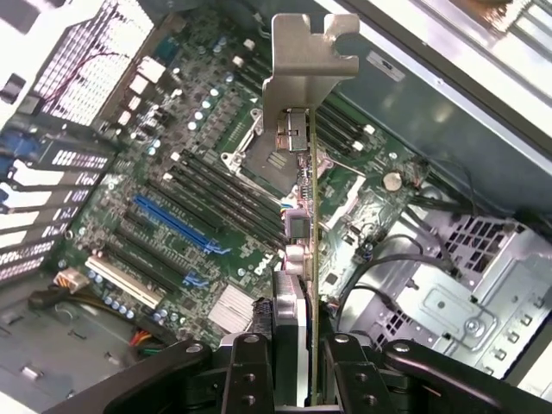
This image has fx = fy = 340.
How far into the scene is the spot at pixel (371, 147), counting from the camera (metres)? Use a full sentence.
Relative to the camera, the spot at pixel (371, 147) sits at a depth of 0.359 m.
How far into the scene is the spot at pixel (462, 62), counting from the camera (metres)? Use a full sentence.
Relative to the camera, the spot at pixel (462, 62) sits at a depth of 0.376 m.
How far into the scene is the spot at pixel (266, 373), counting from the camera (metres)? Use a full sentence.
Relative to the camera, the spot at pixel (266, 373) sits at a depth of 0.085 m.
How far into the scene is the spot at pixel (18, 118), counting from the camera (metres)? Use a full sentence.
Relative to the camera, the spot at pixel (18, 118) sits at a depth of 0.215 m.
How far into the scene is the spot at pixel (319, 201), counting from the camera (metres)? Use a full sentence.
Relative to the camera, the spot at pixel (319, 201) sits at a depth of 0.362 m.
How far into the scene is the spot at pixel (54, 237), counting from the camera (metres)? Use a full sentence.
Relative to the camera, the spot at pixel (54, 237) sits at a depth of 0.343 m.
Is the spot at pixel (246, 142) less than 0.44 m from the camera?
Yep.
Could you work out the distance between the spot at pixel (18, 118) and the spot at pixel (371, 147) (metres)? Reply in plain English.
Straight-line distance, the spot at pixel (18, 118) to the spot at pixel (371, 147): 0.303 m.
